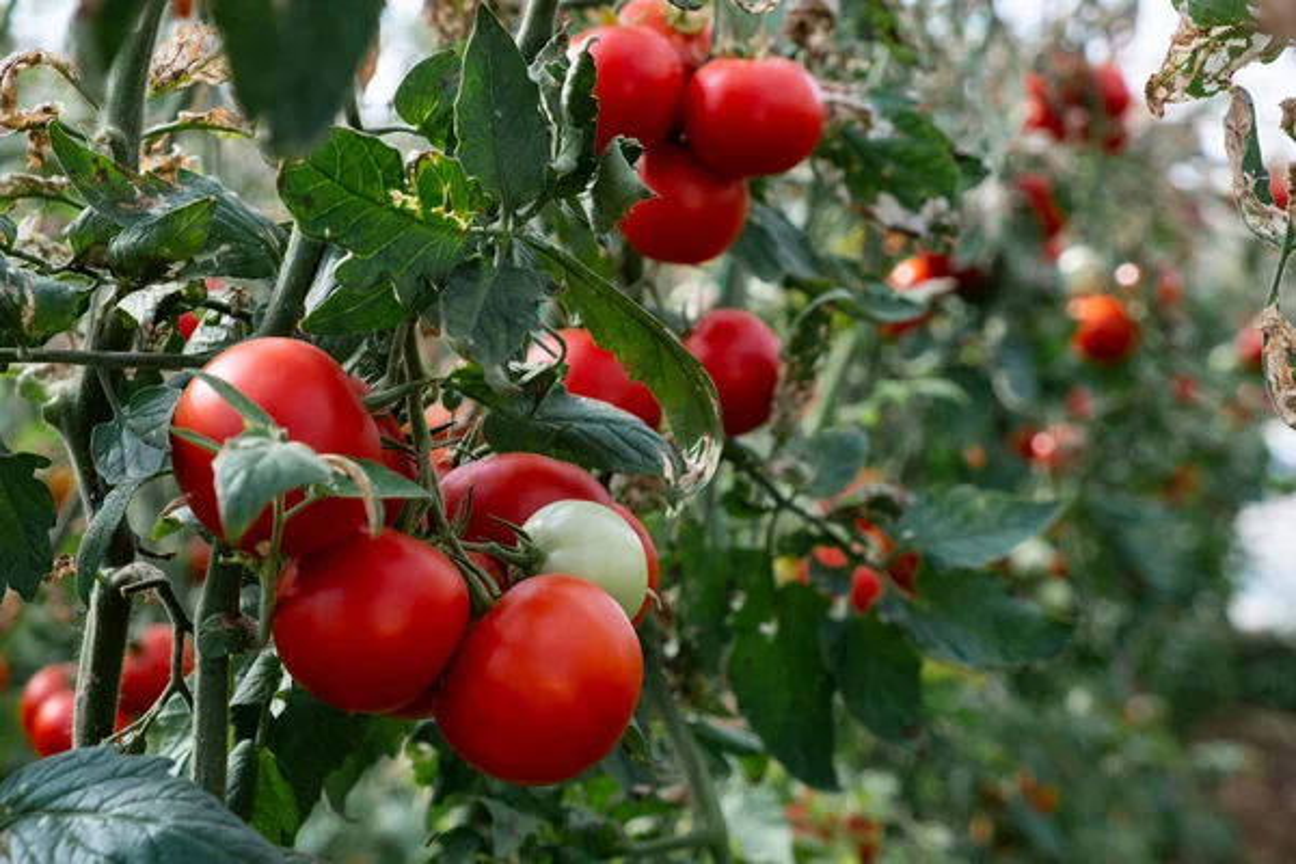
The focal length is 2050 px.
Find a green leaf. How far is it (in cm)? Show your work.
Pixel: (649, 363)
Edges: (528, 236), (718, 467)
Apparent span = √((718 − 528)² + (467 − 236)²) = 299 px
Actual span ≈ 10.7 cm
Depth = focal length × actual span / apparent span = 2050 × 10.7 / 299 = 73.4 cm
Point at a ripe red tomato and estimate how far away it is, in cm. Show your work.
Pixel: (303, 420)
Edges: (249, 340), (312, 549)
Apparent span = √((312 − 249)² + (549 − 340)²) = 218 px
Actual span ≈ 7.0 cm
Depth = focal length × actual span / apparent span = 2050 × 7.0 / 218 = 65.8 cm
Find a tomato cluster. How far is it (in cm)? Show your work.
Pixel: (1078, 100)
Edges: (1027, 78), (1124, 119)
Apparent span = √((1124 − 1027)² + (119 − 78)²) = 105 px
Actual span ≈ 10.0 cm
Depth = focal length × actual span / apparent span = 2050 × 10.0 / 105 = 195.2 cm
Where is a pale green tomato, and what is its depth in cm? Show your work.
Pixel: (592, 549)
Edges: (536, 510), (646, 588)
Apparent span = √((646 − 536)² + (588 − 510)²) = 135 px
Actual span ≈ 4.7 cm
Depth = focal length × actual span / apparent span = 2050 × 4.7 / 135 = 71.4 cm
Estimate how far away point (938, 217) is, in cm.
112.9
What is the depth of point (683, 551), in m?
1.09
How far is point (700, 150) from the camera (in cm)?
92.0
